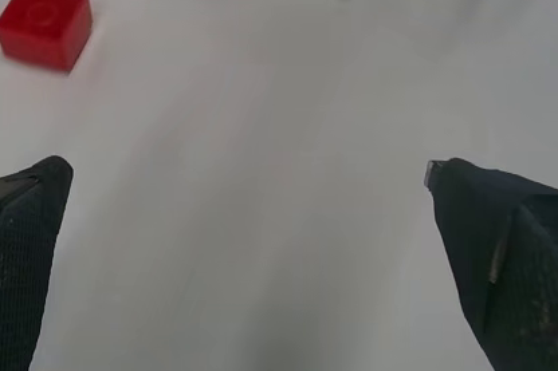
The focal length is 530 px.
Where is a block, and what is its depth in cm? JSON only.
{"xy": [42, 22], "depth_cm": 22.9}
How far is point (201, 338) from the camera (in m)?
0.175
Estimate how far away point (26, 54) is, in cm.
23.7
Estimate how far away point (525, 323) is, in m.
0.071
